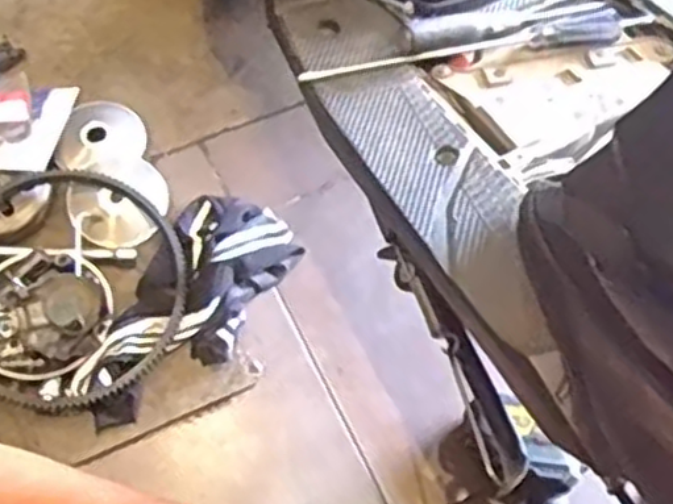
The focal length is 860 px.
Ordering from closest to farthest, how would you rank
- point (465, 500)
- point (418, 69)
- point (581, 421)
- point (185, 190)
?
1. point (581, 421)
2. point (418, 69)
3. point (465, 500)
4. point (185, 190)

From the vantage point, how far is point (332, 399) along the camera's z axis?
3.164ft

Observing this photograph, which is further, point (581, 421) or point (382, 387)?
point (382, 387)

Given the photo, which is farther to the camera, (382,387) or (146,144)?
(146,144)

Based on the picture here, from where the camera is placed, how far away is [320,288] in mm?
1028

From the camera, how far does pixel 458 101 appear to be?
0.775 metres

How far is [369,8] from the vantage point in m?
0.822

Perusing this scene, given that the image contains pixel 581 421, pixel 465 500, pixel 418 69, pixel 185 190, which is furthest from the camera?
pixel 185 190

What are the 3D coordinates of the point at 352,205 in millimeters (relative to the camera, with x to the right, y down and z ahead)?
(19, -58, 1100)

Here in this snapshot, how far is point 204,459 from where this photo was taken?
929 millimetres

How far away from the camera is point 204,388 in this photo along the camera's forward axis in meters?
0.954

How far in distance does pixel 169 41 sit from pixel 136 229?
0.314 metres

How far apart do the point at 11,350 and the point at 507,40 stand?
607 mm

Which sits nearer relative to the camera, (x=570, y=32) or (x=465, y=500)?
(x=570, y=32)

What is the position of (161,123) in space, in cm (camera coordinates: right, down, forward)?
(-23.1, -16.9, 113.3)

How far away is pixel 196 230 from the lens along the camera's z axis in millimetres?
1039

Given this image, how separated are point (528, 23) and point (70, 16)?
2.259ft

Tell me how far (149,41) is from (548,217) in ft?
2.513

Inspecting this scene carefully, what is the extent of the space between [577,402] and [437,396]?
0.431 metres

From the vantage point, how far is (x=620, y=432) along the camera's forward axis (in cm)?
50.9

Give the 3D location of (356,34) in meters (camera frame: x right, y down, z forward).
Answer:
(0.018, -0.202, 0.813)

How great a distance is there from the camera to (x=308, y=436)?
0.946m

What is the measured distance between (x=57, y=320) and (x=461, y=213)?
0.491 meters
